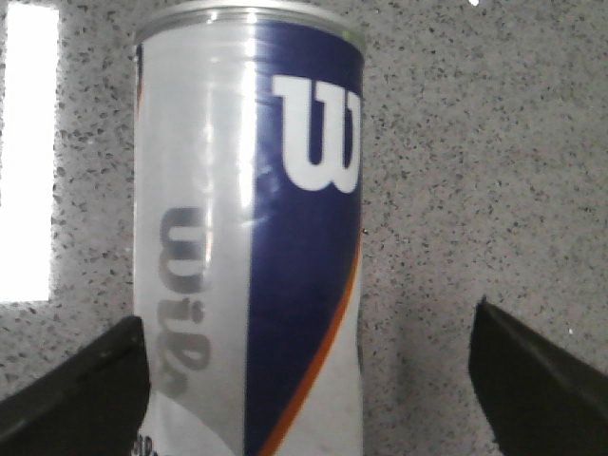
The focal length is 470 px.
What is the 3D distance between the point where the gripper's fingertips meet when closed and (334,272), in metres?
0.024

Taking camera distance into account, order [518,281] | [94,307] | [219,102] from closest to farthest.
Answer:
1. [219,102]
2. [94,307]
3. [518,281]

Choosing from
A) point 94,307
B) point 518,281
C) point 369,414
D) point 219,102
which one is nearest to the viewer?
point 219,102

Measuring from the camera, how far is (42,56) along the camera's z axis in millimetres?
170

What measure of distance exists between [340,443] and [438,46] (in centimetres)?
18.7

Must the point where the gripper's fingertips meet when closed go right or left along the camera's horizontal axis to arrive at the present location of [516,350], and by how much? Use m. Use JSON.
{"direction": "right", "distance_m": 0.039}

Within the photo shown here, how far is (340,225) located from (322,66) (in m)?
0.035

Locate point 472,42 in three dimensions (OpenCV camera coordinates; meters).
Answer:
(0.084, -0.086, 0.231)

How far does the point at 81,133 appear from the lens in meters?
0.174

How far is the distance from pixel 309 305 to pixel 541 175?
193mm

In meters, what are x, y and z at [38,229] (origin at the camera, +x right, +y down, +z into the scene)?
(-0.094, 0.004, 0.169)

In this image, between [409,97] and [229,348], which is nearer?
[229,348]

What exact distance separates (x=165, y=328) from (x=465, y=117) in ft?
0.601

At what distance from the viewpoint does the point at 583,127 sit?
0.830 feet

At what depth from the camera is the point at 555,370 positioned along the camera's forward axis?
83mm

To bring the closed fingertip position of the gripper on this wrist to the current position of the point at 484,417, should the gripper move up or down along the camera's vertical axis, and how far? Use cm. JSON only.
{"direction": "down", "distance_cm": 6.5}

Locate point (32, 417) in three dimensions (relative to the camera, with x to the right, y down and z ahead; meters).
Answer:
(-0.041, 0.031, 0.072)

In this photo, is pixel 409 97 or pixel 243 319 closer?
pixel 243 319

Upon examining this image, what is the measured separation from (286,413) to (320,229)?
3.9 centimetres

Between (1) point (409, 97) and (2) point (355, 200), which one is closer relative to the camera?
(2) point (355, 200)

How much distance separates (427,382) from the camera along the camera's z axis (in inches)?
8.59

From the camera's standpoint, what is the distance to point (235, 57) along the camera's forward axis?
95 millimetres

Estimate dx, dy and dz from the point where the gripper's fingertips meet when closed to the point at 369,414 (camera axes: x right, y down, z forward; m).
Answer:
(0.027, 0.056, 0.092)

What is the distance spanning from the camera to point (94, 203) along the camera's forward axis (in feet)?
0.574

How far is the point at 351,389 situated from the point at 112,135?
129mm

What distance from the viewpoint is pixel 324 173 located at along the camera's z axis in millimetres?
101

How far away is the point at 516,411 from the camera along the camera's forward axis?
94 mm
